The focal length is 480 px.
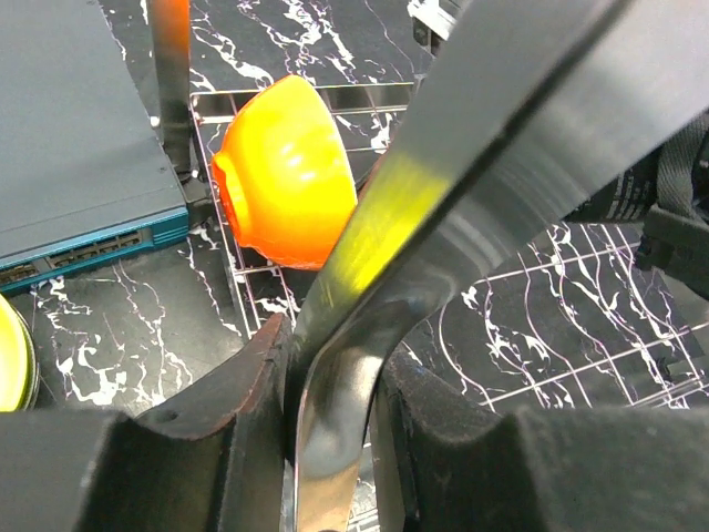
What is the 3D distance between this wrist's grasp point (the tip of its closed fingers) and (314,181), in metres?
0.11

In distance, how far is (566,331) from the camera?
427 mm

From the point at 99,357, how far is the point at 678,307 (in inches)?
20.41

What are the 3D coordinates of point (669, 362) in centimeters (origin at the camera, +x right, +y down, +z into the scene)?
(29.2, 9.0, 45.0)

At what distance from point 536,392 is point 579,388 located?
0.04 meters

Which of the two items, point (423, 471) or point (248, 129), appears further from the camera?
point (248, 129)

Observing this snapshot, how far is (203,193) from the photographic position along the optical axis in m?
0.37

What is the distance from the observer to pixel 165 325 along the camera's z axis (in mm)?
322

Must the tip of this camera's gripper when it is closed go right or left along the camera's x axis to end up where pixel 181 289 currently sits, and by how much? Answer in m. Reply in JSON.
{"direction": "left", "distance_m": 0.115}

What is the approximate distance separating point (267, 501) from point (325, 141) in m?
0.18

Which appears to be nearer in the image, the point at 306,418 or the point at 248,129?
the point at 306,418

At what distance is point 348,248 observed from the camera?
0.267 feet

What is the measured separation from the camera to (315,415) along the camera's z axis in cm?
10.0

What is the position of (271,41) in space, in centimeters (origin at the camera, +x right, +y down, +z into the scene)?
(-7.9, -21.2, 45.1)

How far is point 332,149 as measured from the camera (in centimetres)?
24.3

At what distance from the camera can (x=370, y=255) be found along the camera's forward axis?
74 mm

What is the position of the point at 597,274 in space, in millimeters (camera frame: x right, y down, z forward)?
(232, 8, 463)

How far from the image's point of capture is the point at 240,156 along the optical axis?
0.25 m

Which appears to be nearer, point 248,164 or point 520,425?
point 520,425

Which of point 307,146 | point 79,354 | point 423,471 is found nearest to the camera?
point 423,471

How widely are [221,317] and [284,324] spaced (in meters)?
0.21

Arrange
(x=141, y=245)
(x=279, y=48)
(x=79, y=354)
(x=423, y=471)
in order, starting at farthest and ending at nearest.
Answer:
(x=279, y=48)
(x=141, y=245)
(x=79, y=354)
(x=423, y=471)

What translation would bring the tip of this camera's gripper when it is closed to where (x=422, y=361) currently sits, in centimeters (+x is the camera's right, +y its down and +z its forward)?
(6.0, 5.5, 22.4)

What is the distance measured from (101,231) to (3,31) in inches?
6.60

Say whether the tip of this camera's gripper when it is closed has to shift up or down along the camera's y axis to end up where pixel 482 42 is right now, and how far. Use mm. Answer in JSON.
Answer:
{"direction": "up", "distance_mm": 43}

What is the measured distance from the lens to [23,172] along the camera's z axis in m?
0.29

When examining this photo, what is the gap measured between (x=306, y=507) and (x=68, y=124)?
0.30 metres
